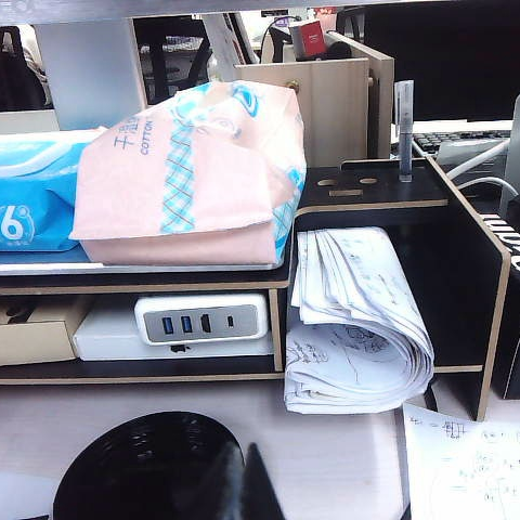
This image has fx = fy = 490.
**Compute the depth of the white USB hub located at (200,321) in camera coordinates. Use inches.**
11.7 in

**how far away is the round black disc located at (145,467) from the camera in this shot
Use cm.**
30.0 cm

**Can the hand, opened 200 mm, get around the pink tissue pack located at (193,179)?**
yes

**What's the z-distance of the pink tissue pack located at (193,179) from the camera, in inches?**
10.4 in

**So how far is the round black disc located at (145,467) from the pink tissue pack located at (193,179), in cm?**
17.7 cm

